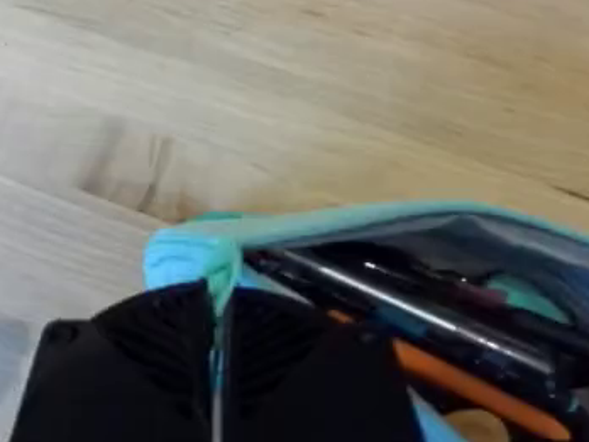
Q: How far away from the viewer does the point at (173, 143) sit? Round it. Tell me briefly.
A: It's about 13 inches away.
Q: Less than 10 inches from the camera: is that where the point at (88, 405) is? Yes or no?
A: yes
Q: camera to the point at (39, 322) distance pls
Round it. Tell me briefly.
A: The depth is 12 inches.
